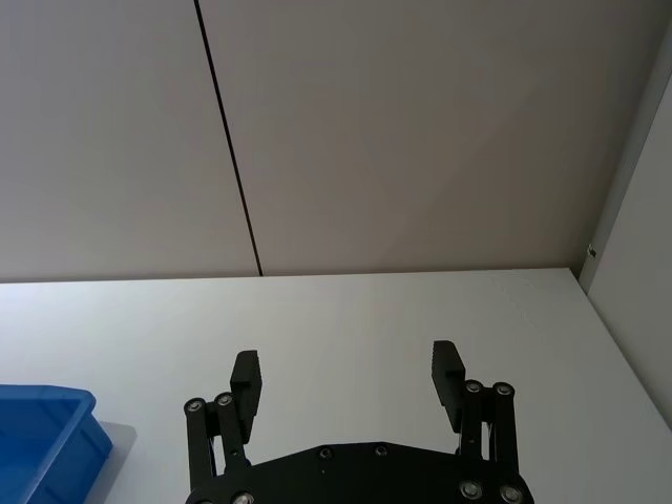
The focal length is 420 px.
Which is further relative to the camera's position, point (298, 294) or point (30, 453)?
point (298, 294)

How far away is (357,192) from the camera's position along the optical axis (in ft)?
1.67

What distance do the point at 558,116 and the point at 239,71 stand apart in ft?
1.11

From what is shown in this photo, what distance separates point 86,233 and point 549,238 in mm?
627

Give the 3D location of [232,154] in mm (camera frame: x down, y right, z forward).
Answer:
(-116, -121, 491)

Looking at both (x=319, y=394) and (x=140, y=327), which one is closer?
(x=319, y=394)

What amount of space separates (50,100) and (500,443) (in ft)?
1.81

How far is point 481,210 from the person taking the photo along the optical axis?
51.3 cm

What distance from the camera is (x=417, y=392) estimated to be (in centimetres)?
42.3

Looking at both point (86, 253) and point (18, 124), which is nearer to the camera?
point (18, 124)

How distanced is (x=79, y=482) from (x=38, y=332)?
0.873 ft

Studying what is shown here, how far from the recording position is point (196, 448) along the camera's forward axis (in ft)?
0.43

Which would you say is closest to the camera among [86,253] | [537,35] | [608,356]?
[537,35]

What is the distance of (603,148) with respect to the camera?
453 millimetres

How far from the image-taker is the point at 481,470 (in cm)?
10.4

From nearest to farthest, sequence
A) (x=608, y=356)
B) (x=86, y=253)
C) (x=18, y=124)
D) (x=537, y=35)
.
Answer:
(x=537, y=35)
(x=608, y=356)
(x=18, y=124)
(x=86, y=253)

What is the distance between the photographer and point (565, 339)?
461 mm

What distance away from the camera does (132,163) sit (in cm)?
50.6

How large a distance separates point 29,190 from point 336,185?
0.41m

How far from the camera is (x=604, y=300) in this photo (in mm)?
481

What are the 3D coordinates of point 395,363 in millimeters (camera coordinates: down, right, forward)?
(122, 67, 454)

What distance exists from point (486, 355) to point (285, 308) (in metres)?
0.25

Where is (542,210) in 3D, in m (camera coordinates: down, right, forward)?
(-0.052, 0.256, 0.507)
